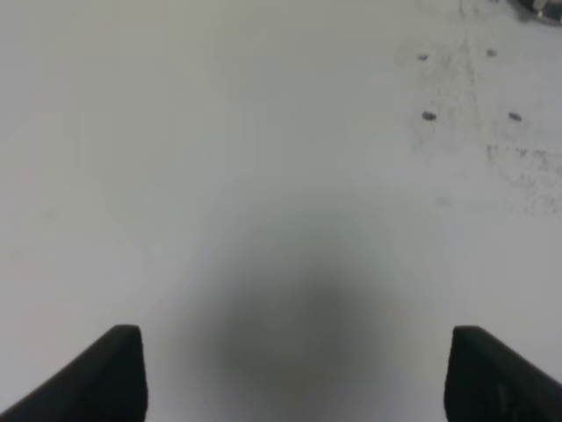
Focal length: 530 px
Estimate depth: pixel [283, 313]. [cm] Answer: 34.1 centimeters
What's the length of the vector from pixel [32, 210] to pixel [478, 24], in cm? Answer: 39.9 centimeters
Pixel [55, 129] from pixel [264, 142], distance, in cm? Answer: 15.5 centimeters
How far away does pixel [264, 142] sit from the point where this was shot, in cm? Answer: 40.4 centimeters
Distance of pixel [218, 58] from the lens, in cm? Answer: 44.1 centimeters
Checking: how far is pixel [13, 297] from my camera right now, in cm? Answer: 33.6 centimeters
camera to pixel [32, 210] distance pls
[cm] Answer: 36.5 centimeters
